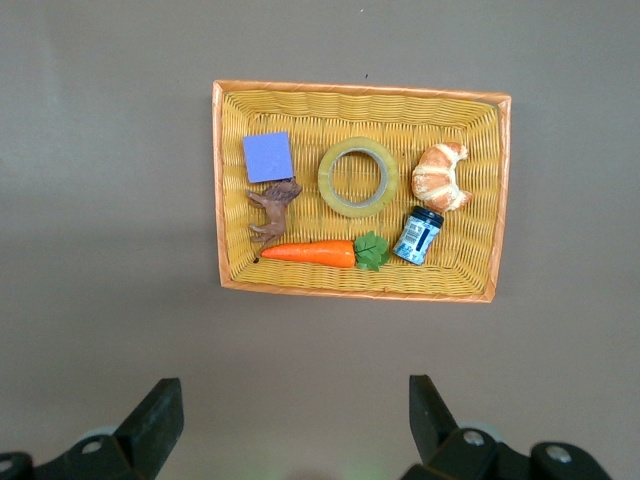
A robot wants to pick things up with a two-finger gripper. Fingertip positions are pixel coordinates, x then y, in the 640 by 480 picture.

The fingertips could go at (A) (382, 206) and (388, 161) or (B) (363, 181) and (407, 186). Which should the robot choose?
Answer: B

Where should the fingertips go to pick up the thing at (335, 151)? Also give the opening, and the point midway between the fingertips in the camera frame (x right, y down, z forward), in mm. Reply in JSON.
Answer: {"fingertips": [[356, 194], [357, 222]], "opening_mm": 42, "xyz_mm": [51, -48, 575]}

